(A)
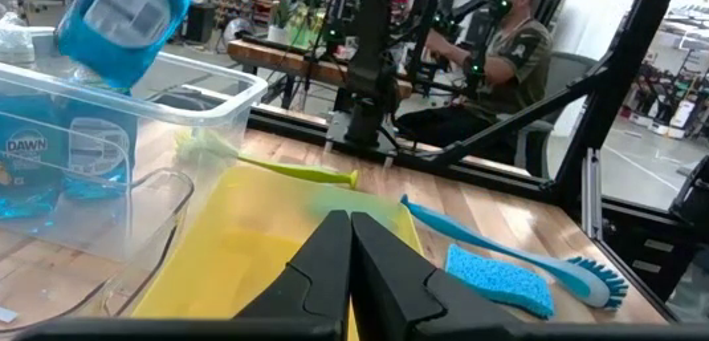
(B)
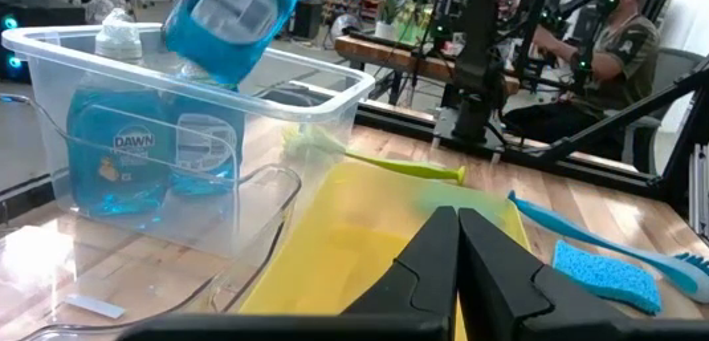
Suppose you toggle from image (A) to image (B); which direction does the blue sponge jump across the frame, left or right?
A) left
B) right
B

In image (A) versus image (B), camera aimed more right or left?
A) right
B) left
A

